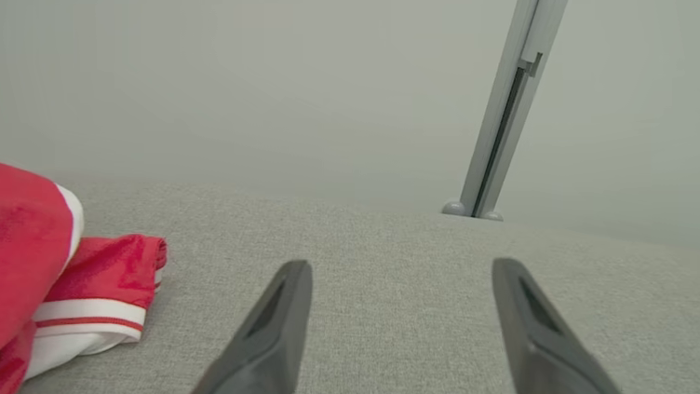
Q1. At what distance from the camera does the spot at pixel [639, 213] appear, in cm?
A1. 75.7 cm

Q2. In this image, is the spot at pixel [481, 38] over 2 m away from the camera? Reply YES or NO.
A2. NO

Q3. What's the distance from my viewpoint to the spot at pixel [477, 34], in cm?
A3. 66.0 cm

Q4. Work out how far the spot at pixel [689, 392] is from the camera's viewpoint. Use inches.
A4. 9.8 in

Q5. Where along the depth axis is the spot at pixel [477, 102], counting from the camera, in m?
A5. 0.704 m

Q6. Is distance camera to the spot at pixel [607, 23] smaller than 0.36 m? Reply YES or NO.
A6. NO

